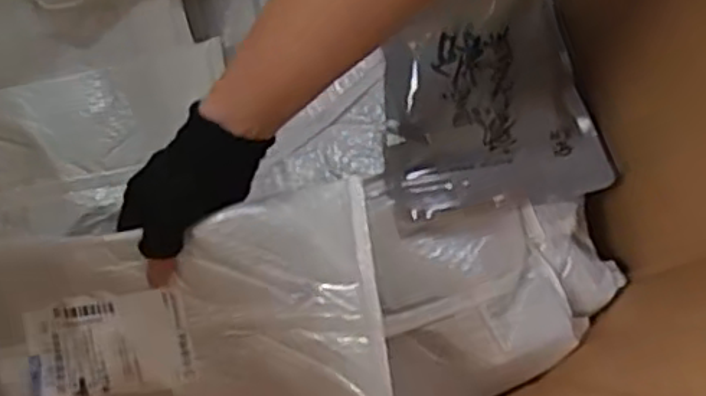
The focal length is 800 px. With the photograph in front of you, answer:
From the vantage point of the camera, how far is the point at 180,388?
0.576 meters

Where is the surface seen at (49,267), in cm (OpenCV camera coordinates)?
(-21.7, 5.0, 55.5)

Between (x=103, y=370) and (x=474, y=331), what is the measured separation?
0.290 m

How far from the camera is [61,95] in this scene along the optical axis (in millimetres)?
685

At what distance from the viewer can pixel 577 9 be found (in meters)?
0.682

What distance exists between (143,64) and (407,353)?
1.113 ft

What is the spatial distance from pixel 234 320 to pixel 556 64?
349mm

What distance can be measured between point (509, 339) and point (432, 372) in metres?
0.065

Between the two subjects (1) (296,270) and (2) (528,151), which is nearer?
(1) (296,270)

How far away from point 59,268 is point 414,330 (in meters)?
0.284

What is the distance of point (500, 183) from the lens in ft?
2.245

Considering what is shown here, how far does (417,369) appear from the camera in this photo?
0.668 meters

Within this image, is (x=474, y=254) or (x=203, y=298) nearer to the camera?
(x=203, y=298)

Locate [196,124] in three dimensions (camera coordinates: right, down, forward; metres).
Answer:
(-0.104, -0.049, 0.521)

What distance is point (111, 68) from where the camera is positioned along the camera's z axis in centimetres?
70.1

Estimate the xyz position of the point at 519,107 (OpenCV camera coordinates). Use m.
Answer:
(0.137, -0.077, 0.689)

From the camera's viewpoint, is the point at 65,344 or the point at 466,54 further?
the point at 466,54

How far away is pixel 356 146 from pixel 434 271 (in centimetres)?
12.9

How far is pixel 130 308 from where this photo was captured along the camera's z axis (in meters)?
0.555

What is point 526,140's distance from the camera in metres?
0.691

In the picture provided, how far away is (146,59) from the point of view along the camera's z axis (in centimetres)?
70.4
